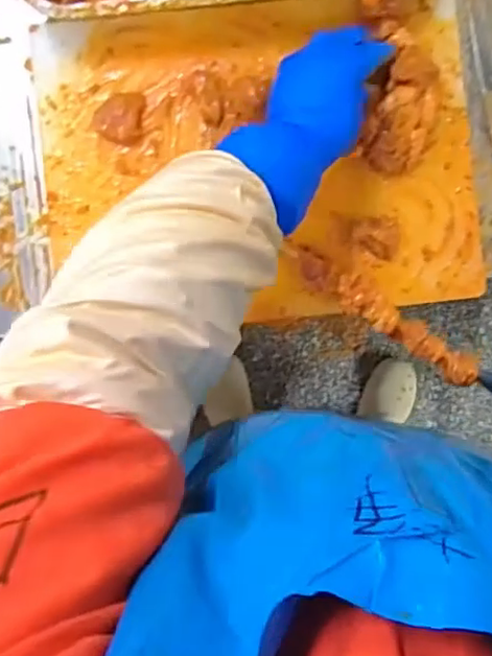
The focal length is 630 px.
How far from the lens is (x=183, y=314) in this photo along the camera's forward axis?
34.1 centimetres

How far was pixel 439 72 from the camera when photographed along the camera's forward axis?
0.530 metres

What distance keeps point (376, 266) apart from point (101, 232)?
10.60 inches

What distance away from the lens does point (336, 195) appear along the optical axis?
55.0 centimetres

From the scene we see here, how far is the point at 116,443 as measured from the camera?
27.7 cm

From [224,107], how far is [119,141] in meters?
0.096

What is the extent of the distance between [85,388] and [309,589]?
163mm

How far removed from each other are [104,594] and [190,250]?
0.188 meters

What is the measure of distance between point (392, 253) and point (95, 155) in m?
0.276

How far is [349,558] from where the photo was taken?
177 mm

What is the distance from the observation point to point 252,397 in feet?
4.584

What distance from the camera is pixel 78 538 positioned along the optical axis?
0.241m

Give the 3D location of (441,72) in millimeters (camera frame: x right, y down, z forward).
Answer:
(173, -224, 540)

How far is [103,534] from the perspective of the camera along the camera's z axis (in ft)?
0.811

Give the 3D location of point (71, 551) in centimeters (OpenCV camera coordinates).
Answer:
(-6.2, 8.0, 23.7)

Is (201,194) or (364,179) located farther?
(364,179)

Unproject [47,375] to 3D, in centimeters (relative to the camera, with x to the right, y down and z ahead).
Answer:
(-8.9, 2.1, 29.8)

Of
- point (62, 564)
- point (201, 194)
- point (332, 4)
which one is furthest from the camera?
point (332, 4)

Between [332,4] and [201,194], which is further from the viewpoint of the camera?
[332,4]

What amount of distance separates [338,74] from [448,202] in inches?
6.04

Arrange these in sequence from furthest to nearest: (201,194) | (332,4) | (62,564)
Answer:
(332,4) > (201,194) > (62,564)

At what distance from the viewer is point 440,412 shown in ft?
4.531
